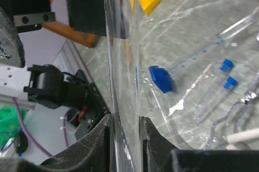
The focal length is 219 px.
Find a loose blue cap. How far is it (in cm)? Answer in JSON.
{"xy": [161, 79], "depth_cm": 35.5}
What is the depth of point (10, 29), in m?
0.106
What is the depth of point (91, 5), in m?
0.182
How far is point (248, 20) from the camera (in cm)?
31.5
